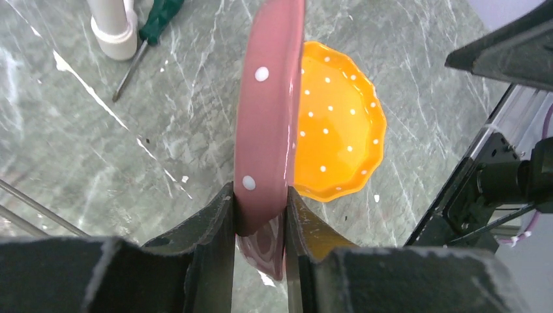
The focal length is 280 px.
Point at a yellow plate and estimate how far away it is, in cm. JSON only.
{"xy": [342, 119], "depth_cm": 36.4}
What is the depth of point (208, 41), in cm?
32.9
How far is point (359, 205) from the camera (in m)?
0.362
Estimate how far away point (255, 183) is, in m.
0.115
